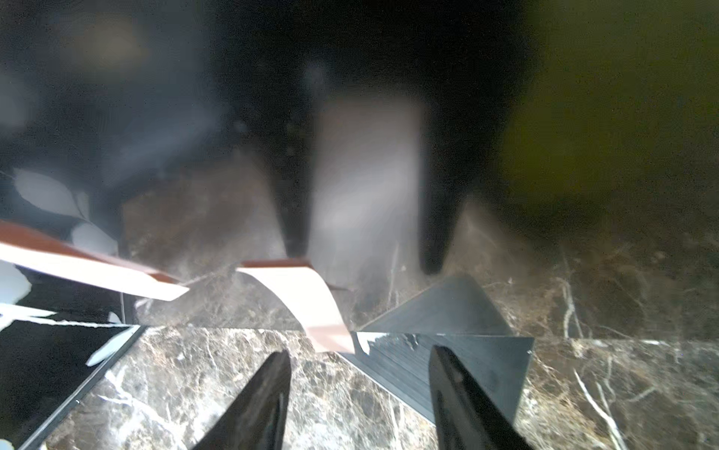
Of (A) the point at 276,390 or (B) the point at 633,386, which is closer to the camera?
(A) the point at 276,390

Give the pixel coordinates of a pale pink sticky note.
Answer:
[307,300]

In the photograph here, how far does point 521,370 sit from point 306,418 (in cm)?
24.7

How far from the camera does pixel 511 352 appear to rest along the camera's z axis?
289 mm

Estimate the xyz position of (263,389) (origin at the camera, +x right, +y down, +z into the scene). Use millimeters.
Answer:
(-26, 46, 73)

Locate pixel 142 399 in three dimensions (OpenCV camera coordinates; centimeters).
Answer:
(-25.6, 20.5, 30.6)

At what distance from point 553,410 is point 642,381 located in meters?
0.106

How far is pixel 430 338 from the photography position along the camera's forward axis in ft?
0.991

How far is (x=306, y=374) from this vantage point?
30.5 centimetres

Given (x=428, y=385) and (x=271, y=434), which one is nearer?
(x=271, y=434)

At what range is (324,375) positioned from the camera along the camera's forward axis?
0.303 m

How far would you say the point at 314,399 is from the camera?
29.3 centimetres

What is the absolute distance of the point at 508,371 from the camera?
28.1 cm

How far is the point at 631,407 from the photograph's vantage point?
269 millimetres

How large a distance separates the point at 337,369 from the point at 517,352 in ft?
0.687

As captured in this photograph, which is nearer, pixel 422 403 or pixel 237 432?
pixel 237 432

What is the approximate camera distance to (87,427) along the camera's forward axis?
29.7 cm
